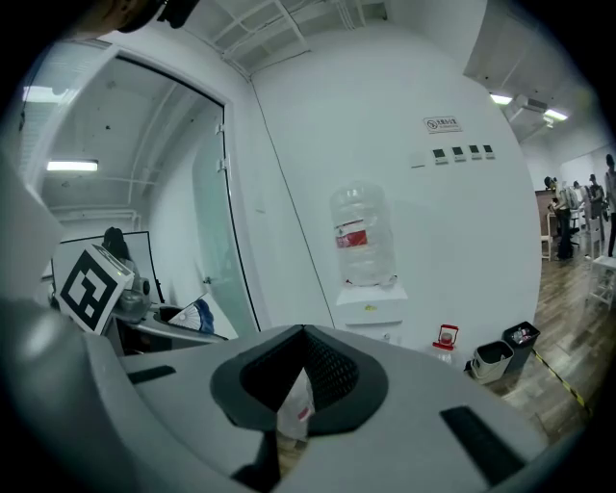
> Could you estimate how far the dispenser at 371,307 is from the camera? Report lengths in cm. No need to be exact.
54 cm
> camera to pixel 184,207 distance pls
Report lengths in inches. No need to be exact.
53 in
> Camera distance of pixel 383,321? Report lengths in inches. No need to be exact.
21 in
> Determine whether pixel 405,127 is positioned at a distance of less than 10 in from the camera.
No
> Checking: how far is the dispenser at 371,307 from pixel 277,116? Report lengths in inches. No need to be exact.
54 in
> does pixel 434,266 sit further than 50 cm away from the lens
Yes
